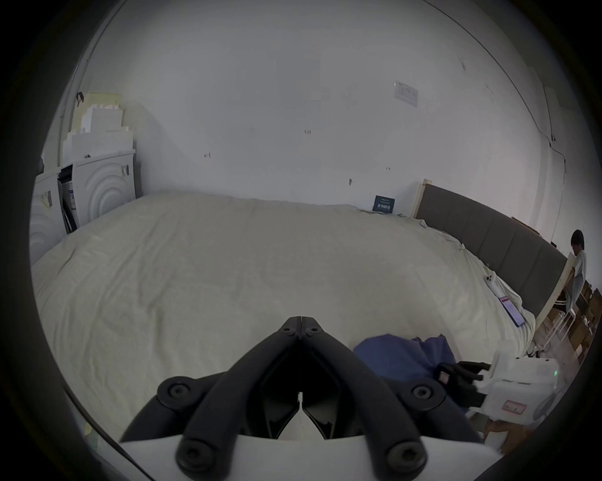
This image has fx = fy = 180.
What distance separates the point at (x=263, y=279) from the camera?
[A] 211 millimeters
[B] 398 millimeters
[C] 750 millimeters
B
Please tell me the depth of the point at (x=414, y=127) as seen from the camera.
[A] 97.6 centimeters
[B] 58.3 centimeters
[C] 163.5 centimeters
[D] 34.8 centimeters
A
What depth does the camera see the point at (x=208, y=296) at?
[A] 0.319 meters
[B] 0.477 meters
A
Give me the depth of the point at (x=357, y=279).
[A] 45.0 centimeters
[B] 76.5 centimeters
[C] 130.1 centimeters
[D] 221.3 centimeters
A
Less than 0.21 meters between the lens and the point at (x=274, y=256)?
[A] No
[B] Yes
A
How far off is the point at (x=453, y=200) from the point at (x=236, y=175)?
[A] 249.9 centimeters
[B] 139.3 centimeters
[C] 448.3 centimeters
B
